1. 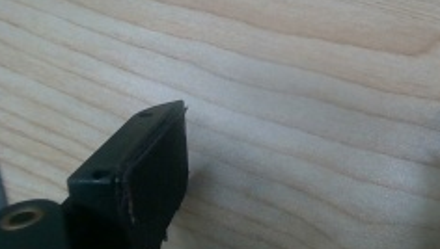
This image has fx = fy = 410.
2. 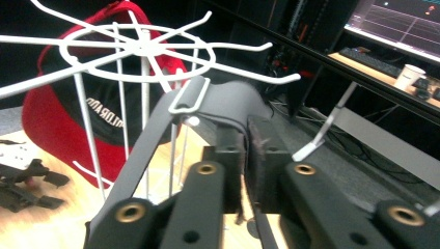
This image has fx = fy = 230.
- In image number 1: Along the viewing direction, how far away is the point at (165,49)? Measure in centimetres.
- Measured from the camera, the point at (165,49) is 13.1 centimeters away.
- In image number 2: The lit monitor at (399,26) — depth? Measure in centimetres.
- The lit monitor at (399,26) has a depth from the camera of 113.6 centimeters.
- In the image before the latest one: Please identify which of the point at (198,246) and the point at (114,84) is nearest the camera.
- Between the point at (198,246) and the point at (114,84), the lens is nearest to the point at (198,246).
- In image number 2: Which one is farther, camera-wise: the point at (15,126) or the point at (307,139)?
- Between the point at (15,126) and the point at (307,139), the greater distance from the camera belongs to the point at (307,139).
